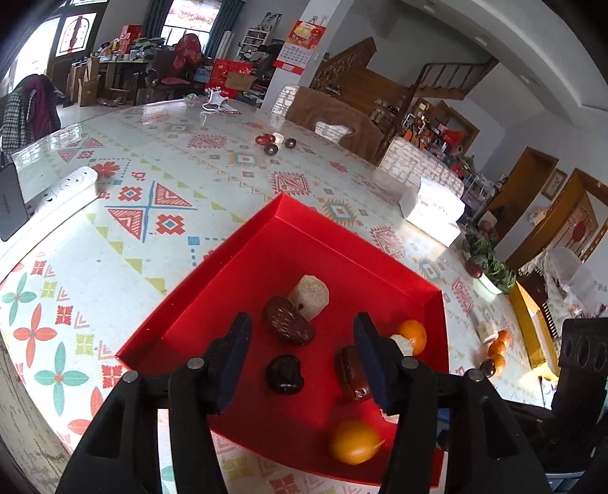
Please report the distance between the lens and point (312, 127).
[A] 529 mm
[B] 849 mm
B
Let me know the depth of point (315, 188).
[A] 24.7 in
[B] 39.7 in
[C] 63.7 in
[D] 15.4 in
D
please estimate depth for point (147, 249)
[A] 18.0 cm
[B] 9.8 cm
A
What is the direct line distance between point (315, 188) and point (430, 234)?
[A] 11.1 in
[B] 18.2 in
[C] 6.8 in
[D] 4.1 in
A
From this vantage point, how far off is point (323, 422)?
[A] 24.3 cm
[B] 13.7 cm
B
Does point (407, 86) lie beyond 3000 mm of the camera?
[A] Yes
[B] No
A
